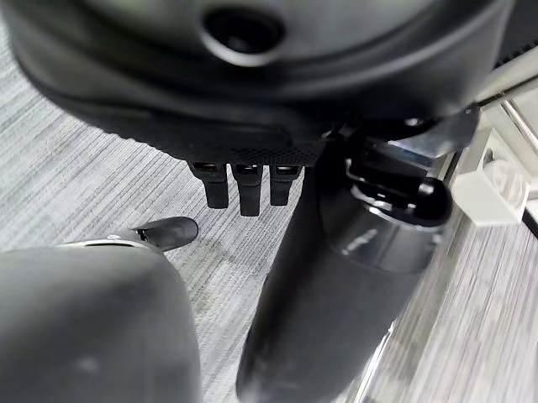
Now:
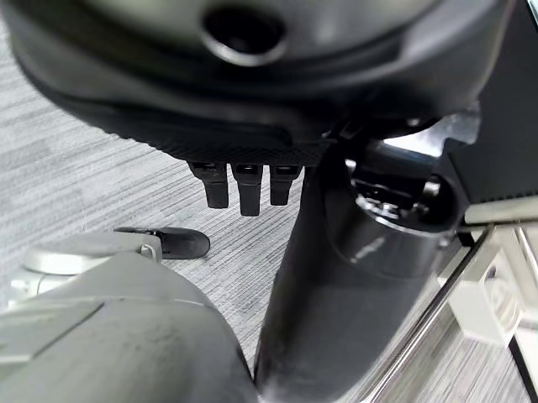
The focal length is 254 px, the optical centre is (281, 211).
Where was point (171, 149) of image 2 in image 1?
on the gripper
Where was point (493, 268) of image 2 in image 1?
[489, 151]
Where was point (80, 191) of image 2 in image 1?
[48, 219]
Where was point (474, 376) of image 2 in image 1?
[496, 259]
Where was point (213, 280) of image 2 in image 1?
[215, 257]
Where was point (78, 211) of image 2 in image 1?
[56, 239]
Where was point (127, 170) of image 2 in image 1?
[85, 182]
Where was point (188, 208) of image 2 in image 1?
[163, 198]
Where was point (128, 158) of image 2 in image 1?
[80, 169]
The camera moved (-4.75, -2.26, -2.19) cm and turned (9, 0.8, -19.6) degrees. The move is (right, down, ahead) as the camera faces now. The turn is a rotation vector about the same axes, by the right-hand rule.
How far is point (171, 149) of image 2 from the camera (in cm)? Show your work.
Match in image 1: it moves with the camera, so can't triangulate
Estimated depth ≈ 7.8 cm
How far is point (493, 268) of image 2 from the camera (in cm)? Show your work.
Match in image 1: (489, 151)
Lens distortion: small
Without the rotation = (489, 151) rotated by (-9, -0.8, 19.6) degrees = (484, 263)
Disparity in x = 484 − 493 = -9 px, too small to triangulate
Estimated depth ≈ 80.9 cm
